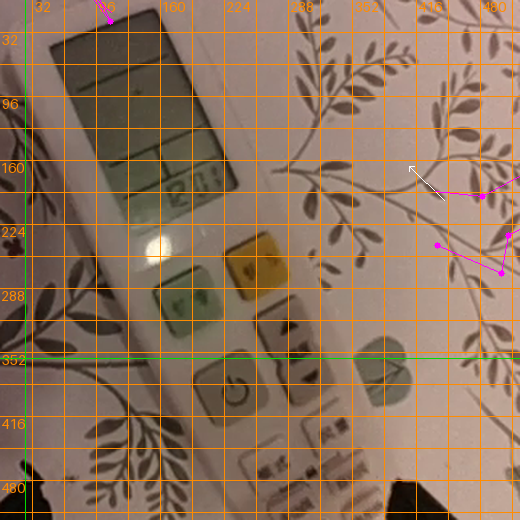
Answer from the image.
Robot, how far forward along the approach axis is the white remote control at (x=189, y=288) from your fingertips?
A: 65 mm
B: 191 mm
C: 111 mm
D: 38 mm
D
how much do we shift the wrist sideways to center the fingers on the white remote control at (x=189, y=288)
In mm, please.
6 mm to the left
